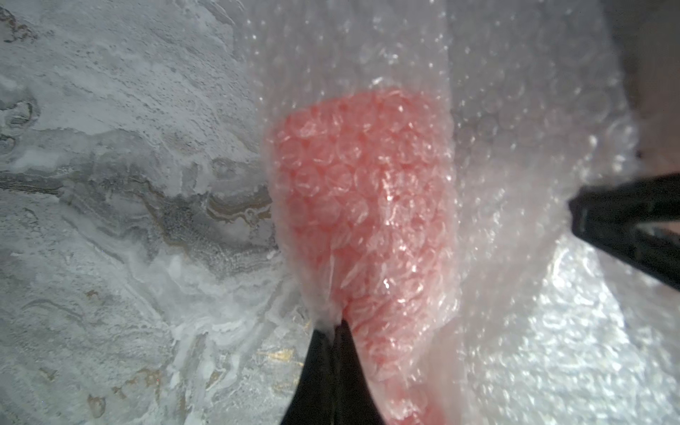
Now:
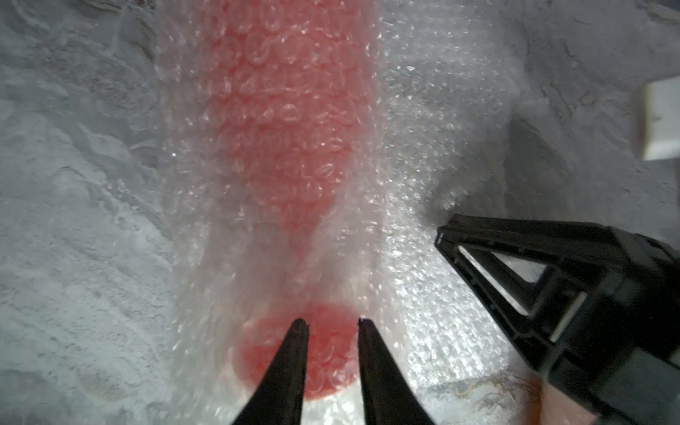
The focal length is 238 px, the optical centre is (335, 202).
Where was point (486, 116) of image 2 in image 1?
out of view
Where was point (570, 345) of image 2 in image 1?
moved
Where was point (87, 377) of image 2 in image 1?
[170, 137]
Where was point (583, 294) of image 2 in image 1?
moved
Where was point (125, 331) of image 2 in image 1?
[194, 100]
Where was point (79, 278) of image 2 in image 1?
[162, 59]
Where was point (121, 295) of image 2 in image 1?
[191, 71]
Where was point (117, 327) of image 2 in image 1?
[189, 96]
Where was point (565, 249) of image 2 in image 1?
moved
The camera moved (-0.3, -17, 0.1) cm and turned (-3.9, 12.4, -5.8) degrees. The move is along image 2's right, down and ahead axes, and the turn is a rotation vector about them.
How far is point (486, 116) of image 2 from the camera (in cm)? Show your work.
In image 1: out of view, so can't triangulate
Estimated depth ≈ 18.6 cm
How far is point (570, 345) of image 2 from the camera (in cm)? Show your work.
In image 1: it moved, so can't triangulate
Estimated depth ≈ 10.6 cm
